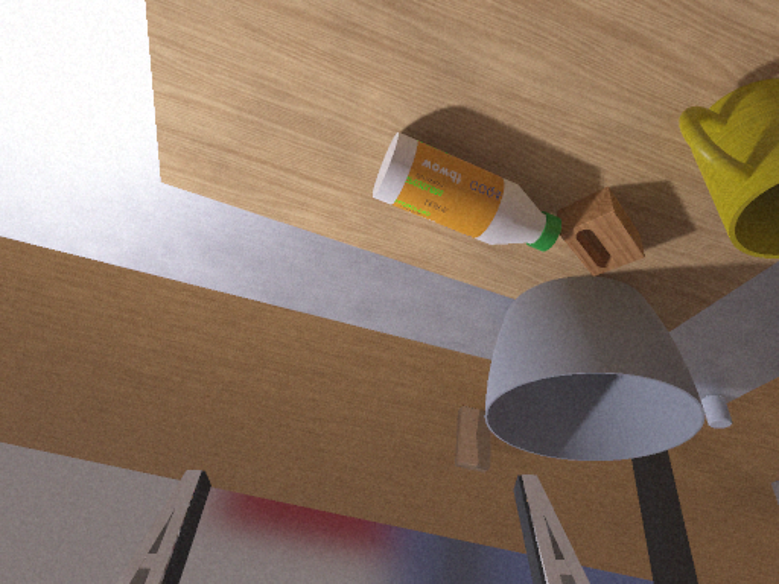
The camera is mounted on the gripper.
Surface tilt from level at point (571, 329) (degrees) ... 82
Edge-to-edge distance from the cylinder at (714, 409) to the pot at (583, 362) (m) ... 0.148
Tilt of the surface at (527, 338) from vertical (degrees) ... 8
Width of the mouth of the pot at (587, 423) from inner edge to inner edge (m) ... 0.181
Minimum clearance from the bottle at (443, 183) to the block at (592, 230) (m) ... 0.004
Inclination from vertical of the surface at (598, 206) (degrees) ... 0
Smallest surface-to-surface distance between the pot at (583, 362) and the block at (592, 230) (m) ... 0.022
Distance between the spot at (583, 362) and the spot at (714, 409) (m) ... 0.320
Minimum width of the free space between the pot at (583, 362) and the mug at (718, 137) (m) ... 0.112
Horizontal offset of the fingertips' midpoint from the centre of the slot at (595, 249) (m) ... 0.207
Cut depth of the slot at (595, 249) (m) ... 0.018
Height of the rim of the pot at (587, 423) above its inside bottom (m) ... 0.115
